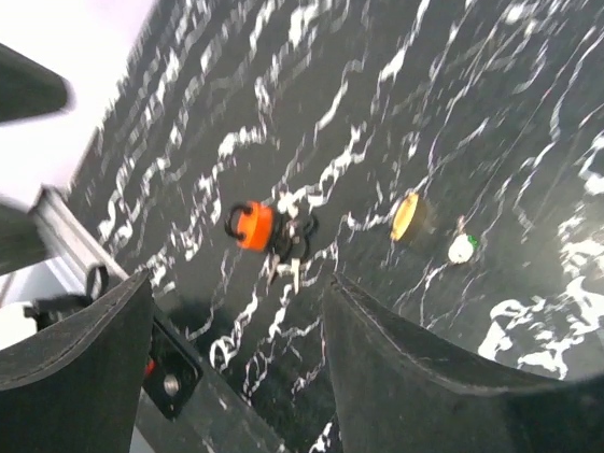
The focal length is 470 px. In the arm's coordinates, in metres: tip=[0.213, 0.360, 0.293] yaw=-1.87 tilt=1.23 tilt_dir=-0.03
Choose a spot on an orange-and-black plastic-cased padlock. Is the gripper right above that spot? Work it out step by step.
Orange-and-black plastic-cased padlock: pixel (253, 231)
Going straight down, the gripper lands at: (443, 317)
Error right in the picture ≈ -0.148 m
Error up in the picture ≈ 0.084 m
Picture right, in the arm's axes = (cos(yaw), sin(yaw)) = (cos(-1.87), sin(-1.87)) = (-0.295, -0.956)
Picture up, in the arm's axes = (-sin(yaw), cos(yaw)) = (0.956, -0.295)
Move = error right × picture right + error up × picture up = -0.148 × (-0.295, -0.956) + 0.084 × (0.956, -0.295) = (0.124, 0.117) m
Goal = tip + move = (0.213, 0.360) + (0.124, 0.117) = (0.337, 0.477) m
Length of the move = √(0.124² + 0.117²) = 0.170 m
Lined up (within 0.02 m)? 0.170 ≥ 0.02, so no
